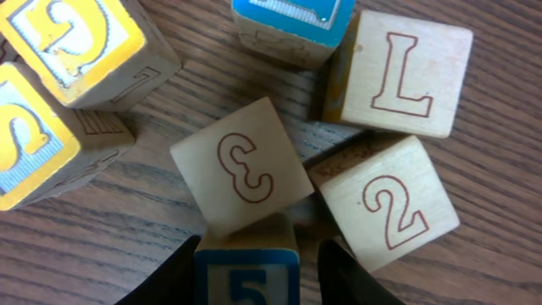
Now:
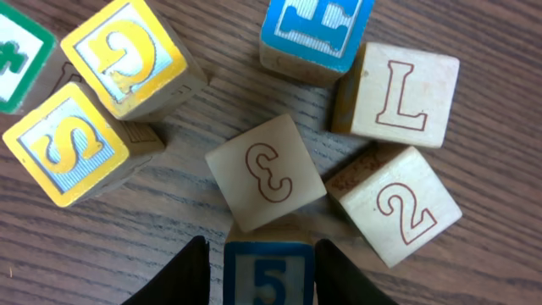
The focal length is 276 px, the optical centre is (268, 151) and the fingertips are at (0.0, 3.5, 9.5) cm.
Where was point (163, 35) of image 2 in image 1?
[116, 4]
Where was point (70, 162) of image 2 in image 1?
[11, 158]
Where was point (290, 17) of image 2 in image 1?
out of view
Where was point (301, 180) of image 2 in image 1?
[283, 177]
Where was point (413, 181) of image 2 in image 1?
[409, 177]
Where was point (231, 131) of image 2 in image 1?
[209, 121]
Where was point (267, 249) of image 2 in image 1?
[244, 258]
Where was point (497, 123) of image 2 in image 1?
[512, 109]
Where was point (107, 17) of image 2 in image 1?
out of view
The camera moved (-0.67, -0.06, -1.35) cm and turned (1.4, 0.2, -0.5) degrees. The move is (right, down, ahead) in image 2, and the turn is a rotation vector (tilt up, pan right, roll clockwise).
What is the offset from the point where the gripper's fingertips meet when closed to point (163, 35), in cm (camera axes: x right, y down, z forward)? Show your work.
In image 1: (116, 4)
Lens distortion: small
With the camera's turn undone = (116, 4) rotated by (-1.4, -0.2, 0.5) degrees = (118, 11)
Shift in x = 118 - 163 = -45 px
Pixels from centre = 118 - 268 = -150 px
Depth = (focal length · move right - pixels from centre · move ahead) / shift = (276 · (-0.67) - (-150) · (-1.35)) / (-45) = (-184.92 - 202.5) / (-45) = -387.42 / (-45) = 8.6 cm
Right of the camera = (x - centre x) · depth / focal length = (163 - 268) · 8.6 / 276 = -3.3 cm
Down from the camera = (y - centre y) · depth / focal length = (35 - 151) · 8.6 / 276 = -3.6 cm
Offset = (right, down, depth) - fingertips = (-3.3, -3.6, 8.6) - (0.0, 3.5, 9.5) = (-3.3, -7.1, -0.9) cm
If I closed now, would that point be between the fingertips? no
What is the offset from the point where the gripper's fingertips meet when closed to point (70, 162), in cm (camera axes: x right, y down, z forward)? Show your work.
In image 1: (11, 158)
Lens distortion: small
With the camera's turn undone = (11, 158) rotated by (-1.4, -0.2, 0.5) degrees = (9, 163)
Shift in x = 9 - 70 = -61 px
Pixels from centre = 9 - 268 = -259 px
Depth = (focal length · move right - pixels from centre · move ahead) / shift = (276 · (-0.67) - (-259) · (-1.35)) / (-61) = (-184.92 - 349.65) / (-61) = -534.57 / (-61) = 8.8 cm
Right of the camera = (x - centre x) · depth / focal length = (70 - 268) · 8.8 / 276 = -6.3 cm
Down from the camera = (y - centre y) · depth / focal length = (162 - 151) · 8.8 / 276 = 0.4 cm
Offset = (right, down, depth) - fingertips = (-6.3, 0.4, 8.8) - (0.0, 3.5, 9.5) = (-6.3, -3.1, -0.7) cm
If I closed now, would that point be between the fingertips? no
